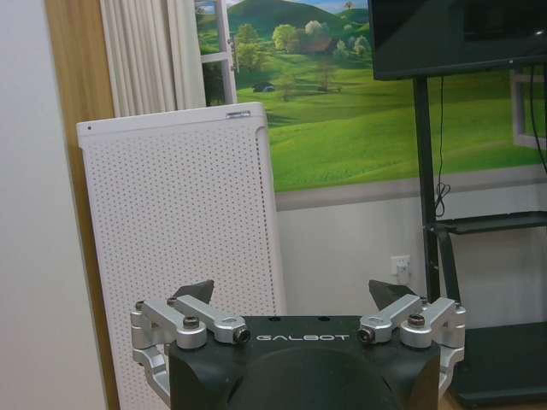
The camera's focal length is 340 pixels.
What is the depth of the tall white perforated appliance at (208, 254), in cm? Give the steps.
Physical size ≈ 54.3 cm
Opposite edges: (100, 268), (278, 246)
Size in pixels = sqrt((278 - 100)^2 + (268 - 246)^2) = 179 px
Distance = focal length * physical size / size in pixels = 340 * 54.3 / 179 = 103.1 cm
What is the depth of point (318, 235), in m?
1.507
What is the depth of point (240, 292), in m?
1.007
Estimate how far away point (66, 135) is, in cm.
101.8
